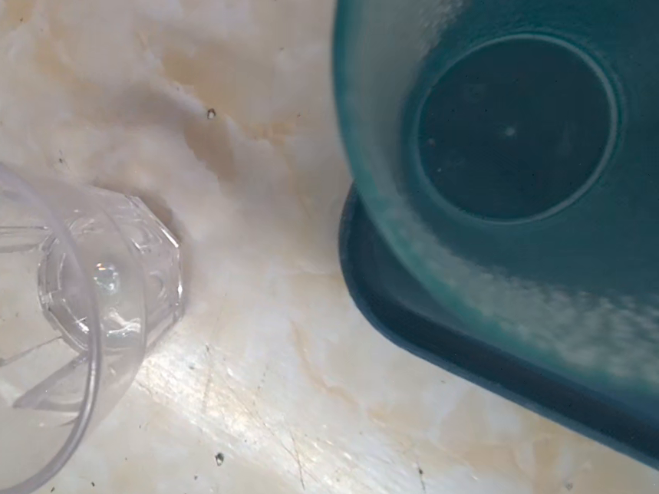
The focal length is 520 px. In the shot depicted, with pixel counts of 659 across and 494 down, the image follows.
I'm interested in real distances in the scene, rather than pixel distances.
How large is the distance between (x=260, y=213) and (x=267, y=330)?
40 millimetres

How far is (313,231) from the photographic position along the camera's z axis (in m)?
0.19

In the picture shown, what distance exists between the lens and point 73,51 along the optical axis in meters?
0.19

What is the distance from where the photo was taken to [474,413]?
191mm

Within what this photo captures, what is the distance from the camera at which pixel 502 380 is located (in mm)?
181

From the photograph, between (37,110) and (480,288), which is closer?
(480,288)

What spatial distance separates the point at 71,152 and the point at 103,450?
0.388 ft

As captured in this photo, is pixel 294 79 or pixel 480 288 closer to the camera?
pixel 480 288

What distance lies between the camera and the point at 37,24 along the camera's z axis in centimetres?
18.7

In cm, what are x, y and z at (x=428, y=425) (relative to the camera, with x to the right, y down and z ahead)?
(3.1, 5.7, 19.2)

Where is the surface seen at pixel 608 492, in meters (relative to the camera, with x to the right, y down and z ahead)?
(0.082, 0.072, 0.191)

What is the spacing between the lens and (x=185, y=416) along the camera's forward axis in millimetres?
197

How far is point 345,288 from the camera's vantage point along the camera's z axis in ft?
0.62

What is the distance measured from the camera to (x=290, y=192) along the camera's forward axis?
18.8 centimetres

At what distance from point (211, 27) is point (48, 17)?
0.07 meters

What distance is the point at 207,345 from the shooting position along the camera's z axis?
194 mm

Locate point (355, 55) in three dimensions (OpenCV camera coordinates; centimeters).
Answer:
(0.2, -2.3, 7.2)

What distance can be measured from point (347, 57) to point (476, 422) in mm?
149

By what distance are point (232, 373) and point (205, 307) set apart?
2.6 centimetres

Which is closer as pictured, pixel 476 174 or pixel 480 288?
pixel 480 288

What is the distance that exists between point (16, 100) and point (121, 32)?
0.05 m
